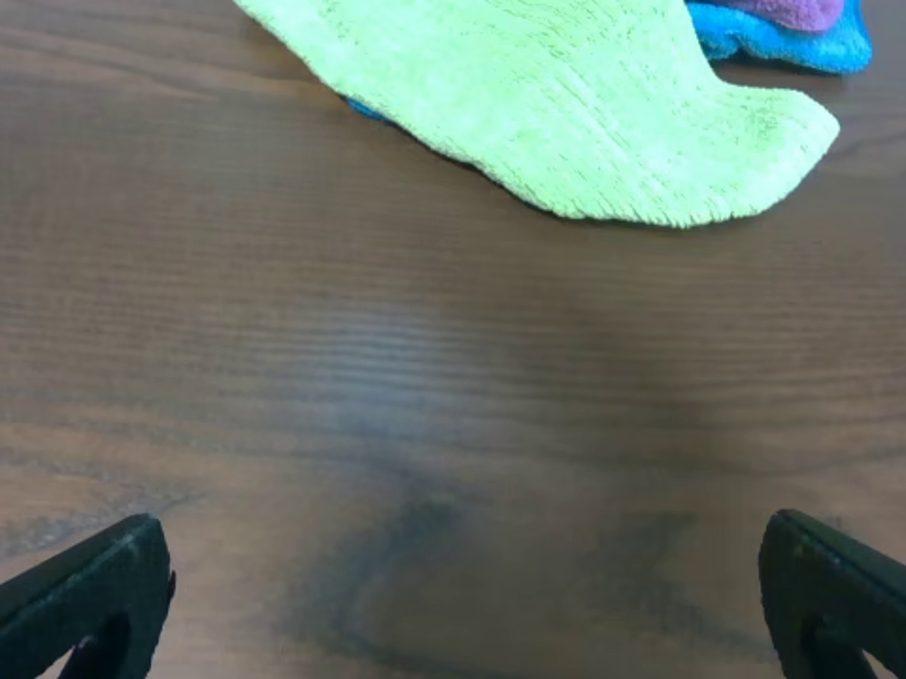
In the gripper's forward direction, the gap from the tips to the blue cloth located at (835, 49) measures 30.9cm.
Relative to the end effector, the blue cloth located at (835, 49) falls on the right.
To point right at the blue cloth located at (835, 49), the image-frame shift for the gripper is up.
